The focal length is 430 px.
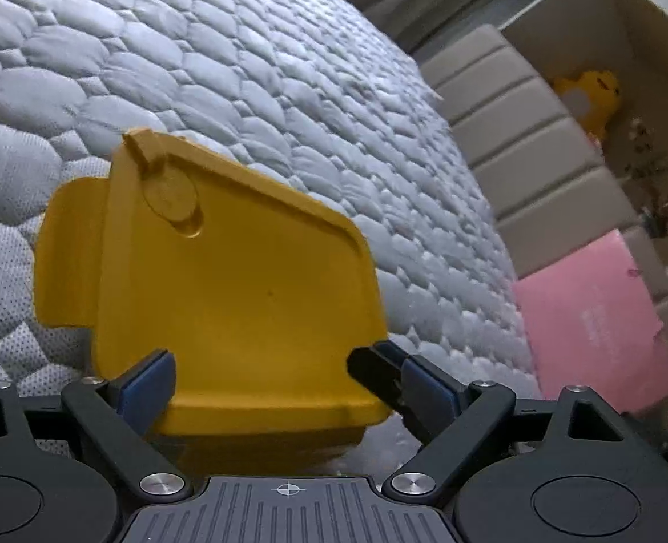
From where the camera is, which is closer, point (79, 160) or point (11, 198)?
point (11, 198)

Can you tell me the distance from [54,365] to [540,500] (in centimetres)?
20.4

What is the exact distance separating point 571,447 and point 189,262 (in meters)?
0.163

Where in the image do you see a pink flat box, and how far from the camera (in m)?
(595,332), 0.654 m

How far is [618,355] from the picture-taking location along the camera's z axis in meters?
0.604

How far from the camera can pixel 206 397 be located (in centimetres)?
14.9

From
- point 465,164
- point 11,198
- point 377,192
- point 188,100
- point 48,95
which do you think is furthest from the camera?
point 465,164

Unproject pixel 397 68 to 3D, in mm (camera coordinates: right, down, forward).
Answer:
(188, -558, 1082)

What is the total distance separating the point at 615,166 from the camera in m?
1.332

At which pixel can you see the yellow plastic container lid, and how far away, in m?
[230,292], 0.197 m

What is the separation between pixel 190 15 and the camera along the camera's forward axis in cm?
42.0

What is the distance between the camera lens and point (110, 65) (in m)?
0.287

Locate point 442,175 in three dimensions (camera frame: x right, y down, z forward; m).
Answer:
(0.215, -0.187, 0.807)

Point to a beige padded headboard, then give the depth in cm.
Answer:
(532, 155), 102.4 cm

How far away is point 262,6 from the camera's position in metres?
0.599

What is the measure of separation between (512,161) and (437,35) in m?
1.241

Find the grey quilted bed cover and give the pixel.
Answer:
(1,52)

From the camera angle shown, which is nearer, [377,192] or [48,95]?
[48,95]

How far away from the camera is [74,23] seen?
27.4cm

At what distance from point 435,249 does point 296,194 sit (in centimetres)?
38.0

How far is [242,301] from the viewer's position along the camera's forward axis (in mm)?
200
